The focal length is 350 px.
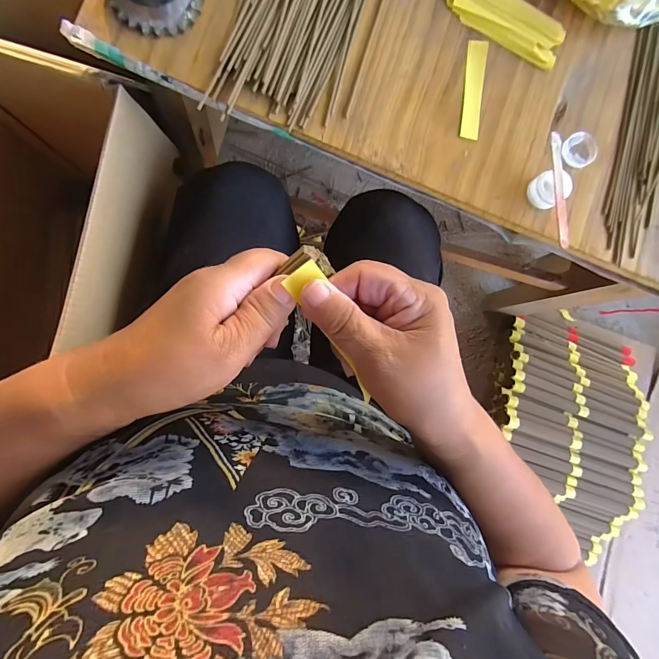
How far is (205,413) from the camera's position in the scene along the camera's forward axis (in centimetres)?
21.6

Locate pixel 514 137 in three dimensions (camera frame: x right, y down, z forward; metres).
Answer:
(0.209, -0.217, 0.399)

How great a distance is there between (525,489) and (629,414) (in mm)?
704

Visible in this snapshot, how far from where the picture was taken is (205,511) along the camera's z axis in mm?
157

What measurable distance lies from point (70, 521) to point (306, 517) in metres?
0.10

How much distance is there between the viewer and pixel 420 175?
15.06 inches

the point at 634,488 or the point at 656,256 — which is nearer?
the point at 656,256

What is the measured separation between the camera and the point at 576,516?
2.319 feet

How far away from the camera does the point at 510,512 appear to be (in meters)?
0.23

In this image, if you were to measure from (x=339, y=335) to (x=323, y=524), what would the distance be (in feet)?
0.30

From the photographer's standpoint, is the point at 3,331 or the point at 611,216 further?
the point at 3,331

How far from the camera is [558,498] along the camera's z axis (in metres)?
0.68

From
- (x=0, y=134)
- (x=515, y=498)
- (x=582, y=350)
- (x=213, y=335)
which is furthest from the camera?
(x=582, y=350)

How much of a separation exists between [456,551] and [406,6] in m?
0.51

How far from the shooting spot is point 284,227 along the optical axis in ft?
1.38

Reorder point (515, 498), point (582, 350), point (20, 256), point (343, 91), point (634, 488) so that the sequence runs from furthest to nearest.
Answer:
point (582, 350), point (634, 488), point (20, 256), point (343, 91), point (515, 498)

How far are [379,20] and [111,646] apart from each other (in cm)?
52.3

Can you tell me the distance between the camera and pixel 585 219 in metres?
0.40

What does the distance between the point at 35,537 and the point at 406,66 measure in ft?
1.60

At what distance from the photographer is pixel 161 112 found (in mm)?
473

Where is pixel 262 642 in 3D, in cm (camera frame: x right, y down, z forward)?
(-2.3, 10.8, 12.2)

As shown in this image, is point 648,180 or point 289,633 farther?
point 648,180

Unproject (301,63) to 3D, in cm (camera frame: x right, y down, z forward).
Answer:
(-2.9, -27.3, 36.2)
